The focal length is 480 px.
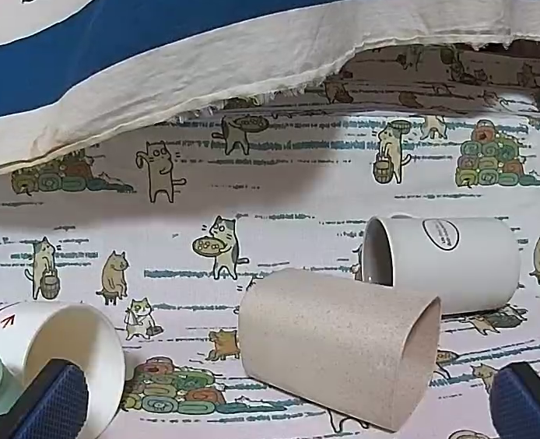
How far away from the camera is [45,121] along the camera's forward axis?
0.302 m

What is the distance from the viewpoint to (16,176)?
372mm

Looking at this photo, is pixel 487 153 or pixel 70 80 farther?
pixel 487 153

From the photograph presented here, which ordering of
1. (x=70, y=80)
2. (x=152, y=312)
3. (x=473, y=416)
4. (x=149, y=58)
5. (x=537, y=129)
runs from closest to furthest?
(x=473, y=416) → (x=149, y=58) → (x=70, y=80) → (x=152, y=312) → (x=537, y=129)

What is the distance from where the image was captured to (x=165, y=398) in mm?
273

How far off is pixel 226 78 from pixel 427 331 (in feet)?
0.638

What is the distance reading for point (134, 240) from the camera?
389 millimetres

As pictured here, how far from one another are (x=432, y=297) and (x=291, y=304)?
0.252 ft

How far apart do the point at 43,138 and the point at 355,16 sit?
243 mm

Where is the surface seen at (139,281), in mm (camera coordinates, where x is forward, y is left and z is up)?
(385, 108, -51)

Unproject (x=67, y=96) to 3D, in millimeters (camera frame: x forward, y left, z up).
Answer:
(294, 136, 83)

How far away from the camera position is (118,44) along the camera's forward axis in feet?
0.895

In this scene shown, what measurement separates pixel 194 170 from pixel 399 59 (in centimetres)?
29.7

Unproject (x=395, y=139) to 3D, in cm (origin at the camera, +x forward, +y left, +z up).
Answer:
(39.7, -10.7, 6.9)

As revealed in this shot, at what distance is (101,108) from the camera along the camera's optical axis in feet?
0.934

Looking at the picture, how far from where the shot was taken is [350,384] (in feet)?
0.771

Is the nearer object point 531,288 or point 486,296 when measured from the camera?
point 486,296

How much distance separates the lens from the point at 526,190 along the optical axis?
16.28 inches

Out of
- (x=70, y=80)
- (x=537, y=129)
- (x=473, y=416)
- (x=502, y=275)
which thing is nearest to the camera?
(x=473, y=416)

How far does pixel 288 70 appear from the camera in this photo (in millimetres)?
283

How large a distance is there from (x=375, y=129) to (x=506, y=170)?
137mm

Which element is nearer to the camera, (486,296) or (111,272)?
(486,296)
